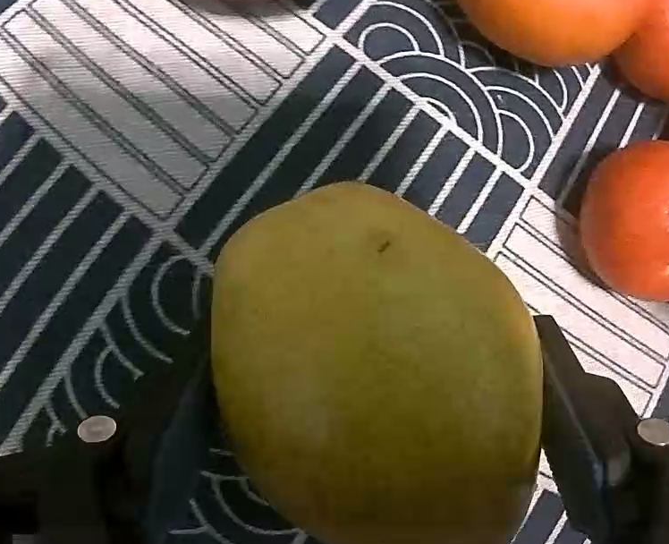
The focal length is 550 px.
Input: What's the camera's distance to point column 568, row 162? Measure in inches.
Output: 6.2 inches
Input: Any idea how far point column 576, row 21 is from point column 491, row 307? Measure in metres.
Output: 0.083 metres
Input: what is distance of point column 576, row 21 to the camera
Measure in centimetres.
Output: 11.9 centimetres
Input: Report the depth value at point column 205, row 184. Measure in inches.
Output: 5.3 inches
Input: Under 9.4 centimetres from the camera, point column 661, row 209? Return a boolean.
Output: false
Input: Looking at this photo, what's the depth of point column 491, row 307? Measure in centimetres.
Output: 8.9 centimetres
